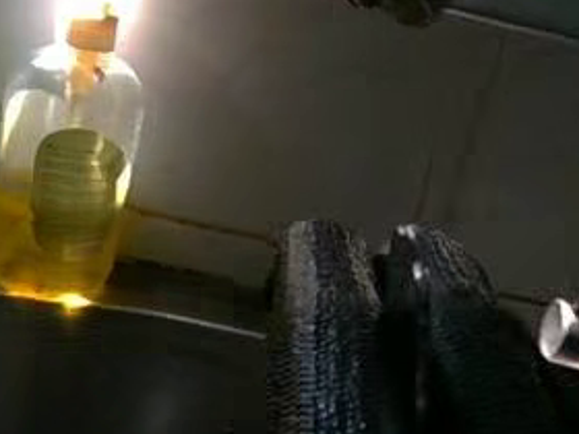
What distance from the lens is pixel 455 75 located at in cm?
47.6

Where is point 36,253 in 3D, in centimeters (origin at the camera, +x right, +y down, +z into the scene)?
(-13.3, 1.9, 44.3)

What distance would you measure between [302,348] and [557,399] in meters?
0.02

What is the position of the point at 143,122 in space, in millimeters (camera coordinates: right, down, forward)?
(-86, -56, 494)

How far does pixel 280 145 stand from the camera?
1.618ft

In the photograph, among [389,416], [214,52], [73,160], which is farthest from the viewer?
[214,52]

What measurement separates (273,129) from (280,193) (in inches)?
1.53

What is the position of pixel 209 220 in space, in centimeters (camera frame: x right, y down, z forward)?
(-4.8, 0.1, 50.8)

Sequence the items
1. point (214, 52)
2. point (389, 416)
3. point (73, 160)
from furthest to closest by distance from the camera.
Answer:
point (214, 52) > point (73, 160) > point (389, 416)

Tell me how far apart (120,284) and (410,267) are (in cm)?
41.5

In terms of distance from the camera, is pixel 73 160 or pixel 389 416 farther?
pixel 73 160

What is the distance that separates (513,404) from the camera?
0.07 meters

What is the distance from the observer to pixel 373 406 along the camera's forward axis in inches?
2.65

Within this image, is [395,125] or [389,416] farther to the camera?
[395,125]

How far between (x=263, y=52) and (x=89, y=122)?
112 mm

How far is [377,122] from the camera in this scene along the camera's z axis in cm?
48.6

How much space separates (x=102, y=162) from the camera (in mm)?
433

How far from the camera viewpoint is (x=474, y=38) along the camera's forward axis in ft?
1.54

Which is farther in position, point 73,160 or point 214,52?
point 214,52

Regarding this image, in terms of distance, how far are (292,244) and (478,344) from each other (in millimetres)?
28

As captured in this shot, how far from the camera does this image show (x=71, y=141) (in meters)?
0.42

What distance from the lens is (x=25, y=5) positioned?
477 mm

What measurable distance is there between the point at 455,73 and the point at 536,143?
0.207 ft
